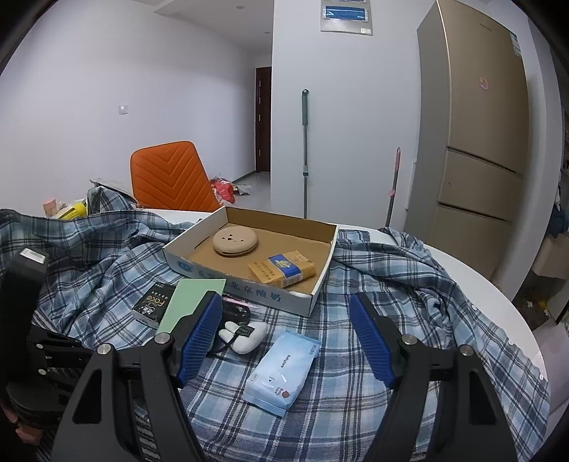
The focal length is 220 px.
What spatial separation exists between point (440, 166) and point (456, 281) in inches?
27.54

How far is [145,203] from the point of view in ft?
2.615

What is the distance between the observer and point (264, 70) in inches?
126.06

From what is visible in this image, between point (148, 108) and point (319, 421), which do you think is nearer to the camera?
point (319, 421)

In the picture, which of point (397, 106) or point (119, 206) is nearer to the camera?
point (119, 206)

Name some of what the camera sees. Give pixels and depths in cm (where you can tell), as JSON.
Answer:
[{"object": "socks", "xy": [245, 338], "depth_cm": 19.3}, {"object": "cardboard tray", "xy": [242, 281], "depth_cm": 26.1}, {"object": "orange chair", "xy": [171, 181], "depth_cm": 89.1}, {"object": "beige round disc", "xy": [235, 242], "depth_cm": 37.3}, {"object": "tan fridge", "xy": [477, 142]}, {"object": "tissue pack", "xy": [285, 370], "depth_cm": 16.4}]

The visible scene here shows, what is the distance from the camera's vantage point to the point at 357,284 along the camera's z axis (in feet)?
1.033

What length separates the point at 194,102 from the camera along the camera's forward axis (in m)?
2.118

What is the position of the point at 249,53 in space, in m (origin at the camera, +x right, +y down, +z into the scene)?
(-0.623, -3.354, 2.892)

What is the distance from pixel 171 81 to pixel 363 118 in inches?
78.32

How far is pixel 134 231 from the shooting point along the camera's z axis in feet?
1.135

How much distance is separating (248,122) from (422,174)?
3.403 metres

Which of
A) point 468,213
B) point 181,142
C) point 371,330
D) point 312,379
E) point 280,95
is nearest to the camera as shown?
point 371,330

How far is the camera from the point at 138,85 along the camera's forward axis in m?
1.275

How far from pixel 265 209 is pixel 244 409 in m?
2.463

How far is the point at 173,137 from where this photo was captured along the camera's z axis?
1970mm

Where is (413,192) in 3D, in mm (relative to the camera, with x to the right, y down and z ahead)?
(807, -280, 1165)

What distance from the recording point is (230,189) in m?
2.589
